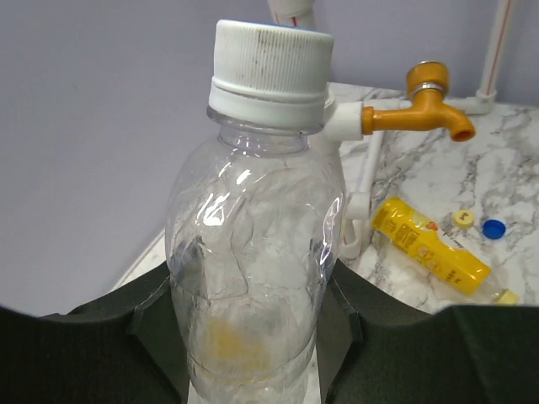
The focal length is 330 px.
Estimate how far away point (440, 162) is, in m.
0.63
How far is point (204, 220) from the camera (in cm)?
8.9
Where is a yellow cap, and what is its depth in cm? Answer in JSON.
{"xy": [463, 218], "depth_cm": 53.6}
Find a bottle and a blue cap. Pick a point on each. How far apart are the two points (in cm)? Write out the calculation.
Bottle: at (413, 231), depth ~ 48.5 cm
Blue cap: at (493, 227), depth ~ 51.4 cm
Offset in the image plane ~ 14.0 cm
Depth offset = 51.4 - 48.5 = 2.9 cm
Distance = sqrt(offset in the image plane**2 + depth offset**2) = sqrt(14.0**2 + 2.9**2) = 14.3 cm
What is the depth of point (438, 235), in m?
0.47
